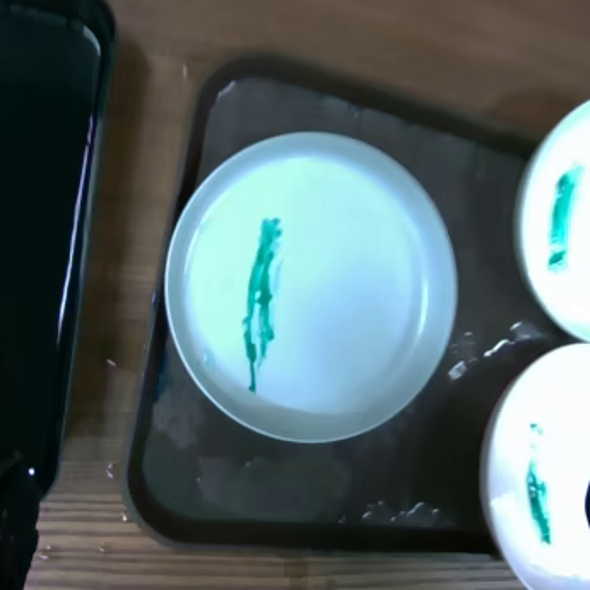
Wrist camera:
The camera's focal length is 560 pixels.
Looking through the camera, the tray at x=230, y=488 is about 33.6 cm away.
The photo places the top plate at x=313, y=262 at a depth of 35.3 cm.
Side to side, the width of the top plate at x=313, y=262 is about 18.3 cm.
